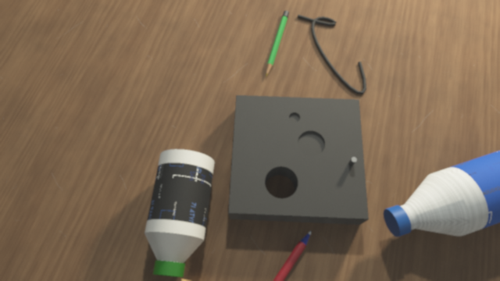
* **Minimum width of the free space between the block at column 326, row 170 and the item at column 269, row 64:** 4.5 centimetres
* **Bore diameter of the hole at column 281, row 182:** 3.6 centimetres
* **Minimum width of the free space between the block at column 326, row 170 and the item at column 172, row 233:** 2.0 centimetres
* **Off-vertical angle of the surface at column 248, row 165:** 90°
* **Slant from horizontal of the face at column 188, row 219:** 33°
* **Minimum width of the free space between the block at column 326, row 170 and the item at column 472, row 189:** 1.7 centimetres
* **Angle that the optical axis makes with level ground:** 67°
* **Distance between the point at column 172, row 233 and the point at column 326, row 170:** 17.8 centimetres
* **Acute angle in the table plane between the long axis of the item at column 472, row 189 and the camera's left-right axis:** 18°
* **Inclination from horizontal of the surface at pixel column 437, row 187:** 44°
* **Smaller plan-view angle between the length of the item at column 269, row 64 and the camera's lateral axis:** 74°
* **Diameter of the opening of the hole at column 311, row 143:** 3.1 centimetres
